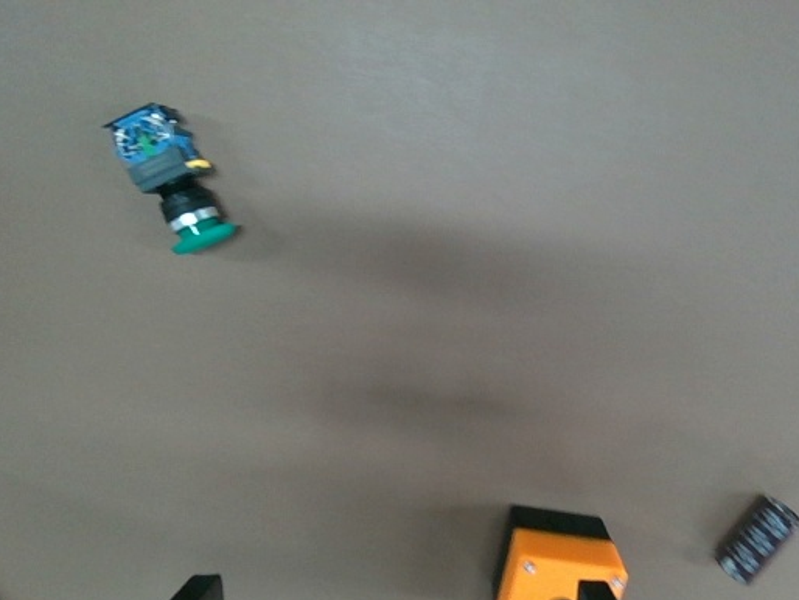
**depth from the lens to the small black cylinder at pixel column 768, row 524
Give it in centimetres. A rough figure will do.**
43 cm

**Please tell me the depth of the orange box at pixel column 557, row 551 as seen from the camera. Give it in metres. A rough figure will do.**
0.40 m

